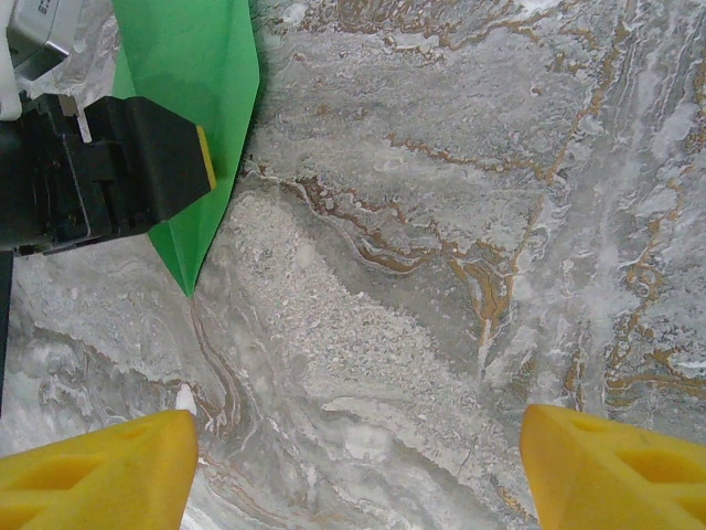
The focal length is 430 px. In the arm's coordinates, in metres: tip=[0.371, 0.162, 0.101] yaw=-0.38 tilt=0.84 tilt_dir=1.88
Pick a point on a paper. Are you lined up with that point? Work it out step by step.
Paper: at (189, 78)
Spot straight below the gripper: (489, 389)
Gap right in the image ≈ -0.159 m
Gap up in the image ≈ 0.177 m
Image right, in the arm's axes = (cos(yaw), sin(yaw)) = (cos(-0.38), sin(-0.38)) = (0.929, -0.371)
Image up, in the arm's axes = (-sin(yaw), cos(yaw)) = (0.371, 0.929)
Move = gap right · image right + gap up · image up = -0.159 · (0.929, -0.371) + 0.177 · (0.371, 0.929) = (-0.082, 0.223) m
Target = tip + move = (0.371, 0.162) + (-0.082, 0.223) = (0.289, 0.385) m
Length of the move = √((-0.082)² + 0.223²) = 0.238 m
Lined up (within 0.02 m)? 0.238 ≥ 0.02, so no
